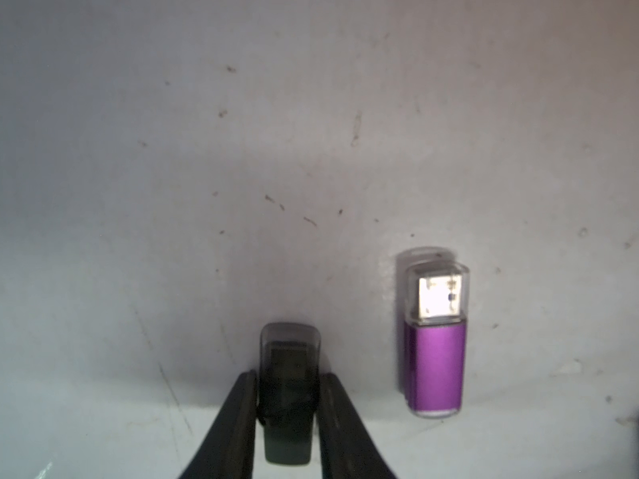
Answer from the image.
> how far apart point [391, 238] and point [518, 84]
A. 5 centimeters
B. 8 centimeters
A
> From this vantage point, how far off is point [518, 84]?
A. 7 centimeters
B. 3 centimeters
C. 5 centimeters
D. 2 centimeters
A
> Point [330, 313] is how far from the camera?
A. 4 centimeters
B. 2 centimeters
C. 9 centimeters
C
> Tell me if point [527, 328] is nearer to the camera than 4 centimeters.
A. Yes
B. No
B
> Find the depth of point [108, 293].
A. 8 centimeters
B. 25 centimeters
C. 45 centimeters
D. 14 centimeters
A
